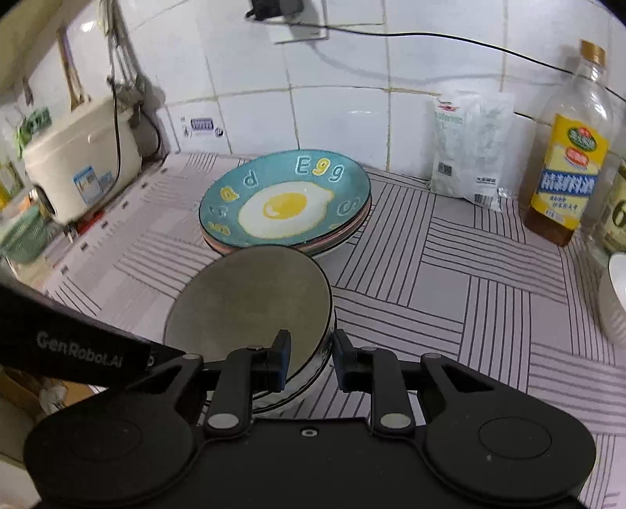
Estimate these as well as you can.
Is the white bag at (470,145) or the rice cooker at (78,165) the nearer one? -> The white bag
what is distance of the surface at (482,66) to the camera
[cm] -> Approx. 24.8 centimeters
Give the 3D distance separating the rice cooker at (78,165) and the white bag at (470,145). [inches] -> Approx. 25.1 inches
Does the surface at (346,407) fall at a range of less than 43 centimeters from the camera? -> Yes
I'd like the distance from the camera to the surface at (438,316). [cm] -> Approx. 24.8 centimeters
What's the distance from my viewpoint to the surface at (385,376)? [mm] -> Approx. 78 millimeters
